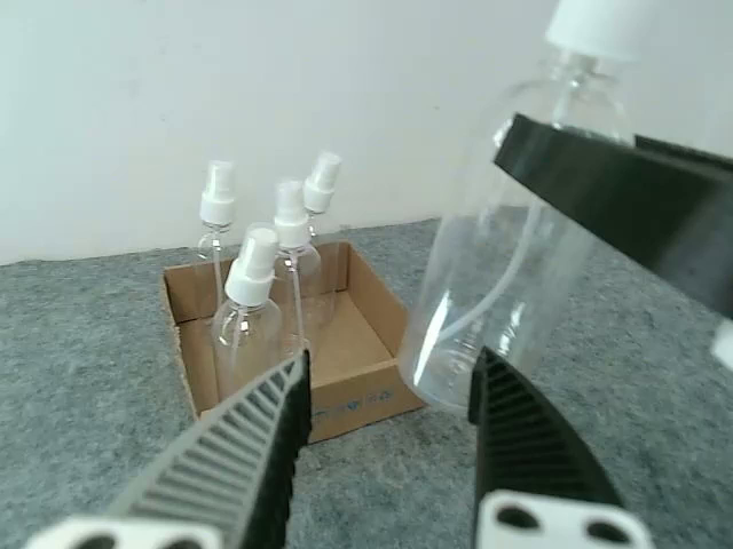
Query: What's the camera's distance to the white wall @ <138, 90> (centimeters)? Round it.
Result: around 47 cm
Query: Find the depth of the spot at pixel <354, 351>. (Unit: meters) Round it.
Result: around 0.45 m
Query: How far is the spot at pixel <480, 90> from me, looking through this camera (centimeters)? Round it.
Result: around 58 cm
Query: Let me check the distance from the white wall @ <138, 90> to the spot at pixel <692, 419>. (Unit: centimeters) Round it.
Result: around 55 cm
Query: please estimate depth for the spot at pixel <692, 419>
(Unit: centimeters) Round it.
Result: around 41 cm
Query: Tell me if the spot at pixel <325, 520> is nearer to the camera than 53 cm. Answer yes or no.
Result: yes
